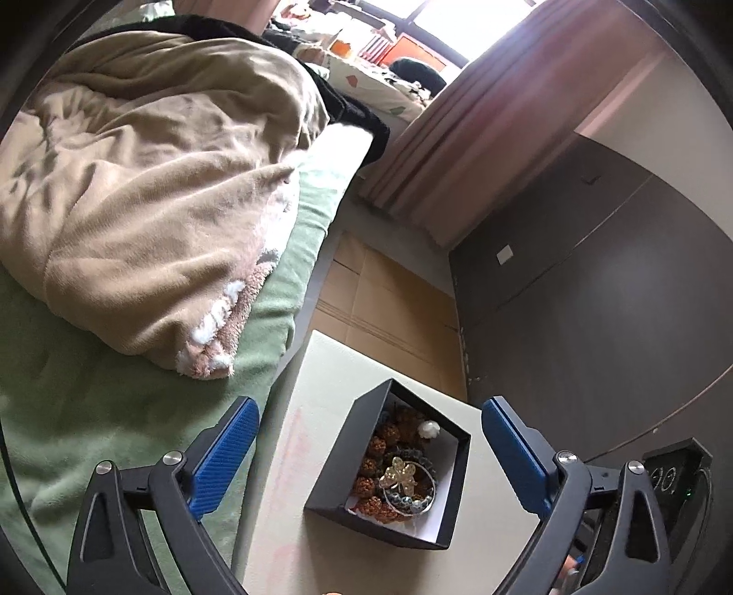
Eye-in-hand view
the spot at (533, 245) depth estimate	109.1 centimetres
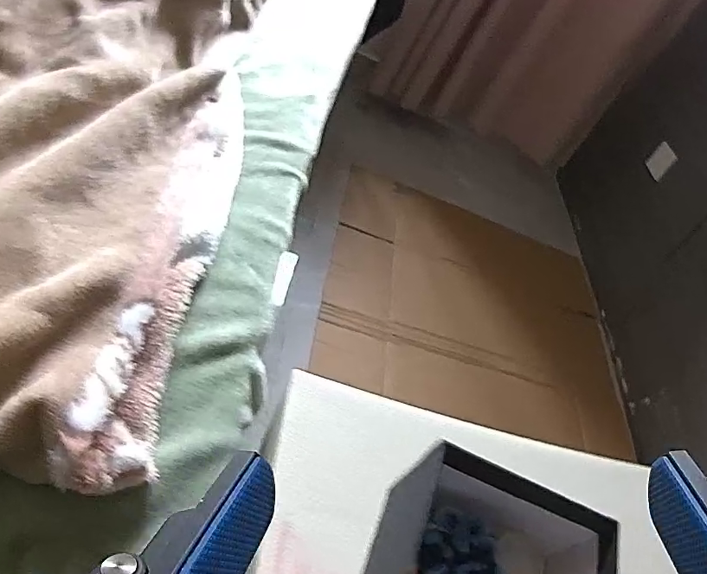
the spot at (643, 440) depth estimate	94.9 centimetres
